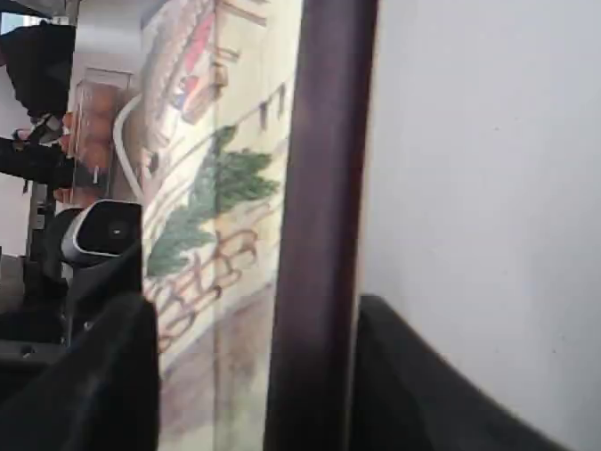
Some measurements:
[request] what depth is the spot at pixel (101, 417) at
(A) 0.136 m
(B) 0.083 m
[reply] (B)
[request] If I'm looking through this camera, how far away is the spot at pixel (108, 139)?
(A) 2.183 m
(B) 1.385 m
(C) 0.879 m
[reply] (B)
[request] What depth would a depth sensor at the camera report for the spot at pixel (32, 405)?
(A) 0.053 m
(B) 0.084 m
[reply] (B)
